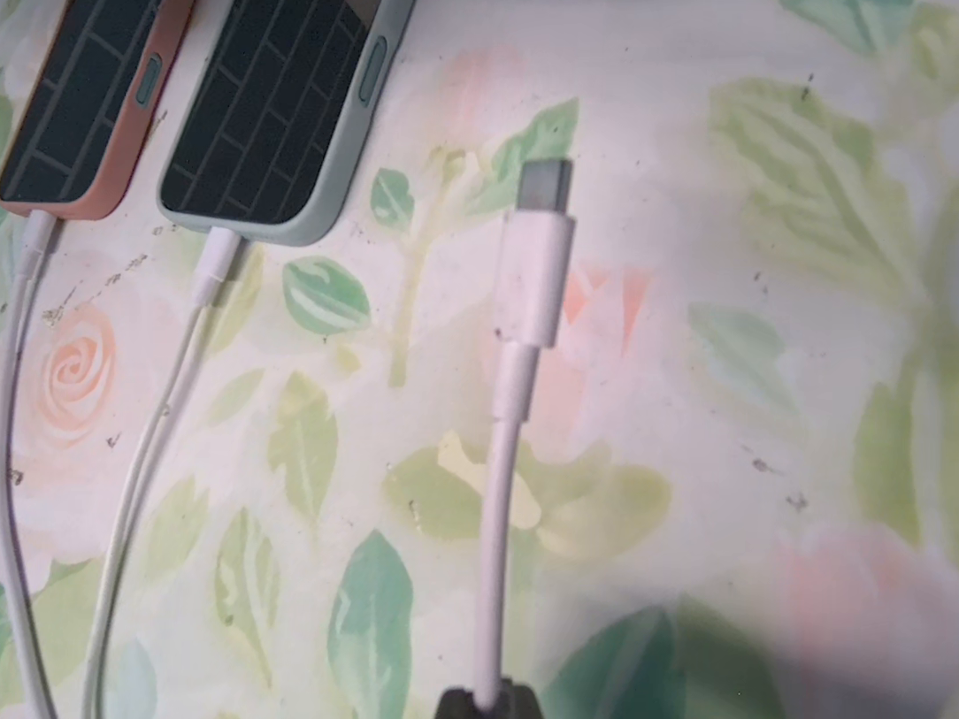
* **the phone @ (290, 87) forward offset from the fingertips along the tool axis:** 14.0 centimeters
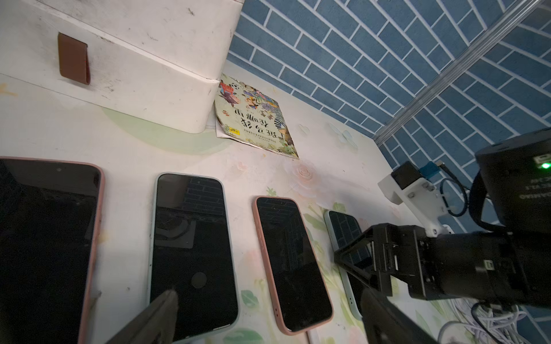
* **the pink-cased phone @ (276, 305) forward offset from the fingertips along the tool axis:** 5.8 centimeters
